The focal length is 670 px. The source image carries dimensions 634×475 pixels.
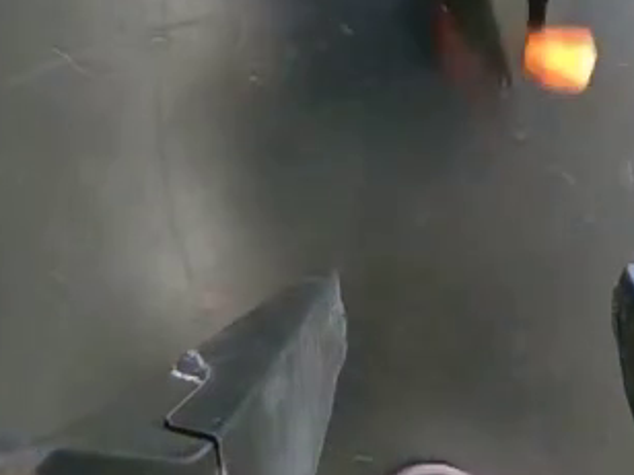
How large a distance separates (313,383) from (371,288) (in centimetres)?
9.5

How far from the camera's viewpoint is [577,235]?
18.2 cm

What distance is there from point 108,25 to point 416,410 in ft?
0.442

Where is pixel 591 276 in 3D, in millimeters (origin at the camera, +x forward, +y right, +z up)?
(181, 78, -11)

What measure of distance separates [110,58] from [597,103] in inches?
5.52

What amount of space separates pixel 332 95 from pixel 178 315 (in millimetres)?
72

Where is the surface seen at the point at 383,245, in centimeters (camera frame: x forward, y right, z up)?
(18.3, 1.9, -0.2)

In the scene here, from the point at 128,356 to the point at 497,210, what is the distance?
0.104m

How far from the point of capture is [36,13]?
0.194 meters

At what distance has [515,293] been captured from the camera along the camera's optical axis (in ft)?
0.592

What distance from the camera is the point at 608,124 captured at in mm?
187

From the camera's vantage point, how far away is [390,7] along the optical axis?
0.193 m

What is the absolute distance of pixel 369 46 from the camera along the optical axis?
0.628 ft

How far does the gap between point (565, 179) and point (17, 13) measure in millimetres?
159

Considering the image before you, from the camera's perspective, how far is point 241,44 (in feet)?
0.630

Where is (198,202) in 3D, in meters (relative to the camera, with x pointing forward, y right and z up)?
(0.186, -0.030, 0.010)

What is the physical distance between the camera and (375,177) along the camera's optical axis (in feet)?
0.610

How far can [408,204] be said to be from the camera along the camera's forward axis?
7.26 inches
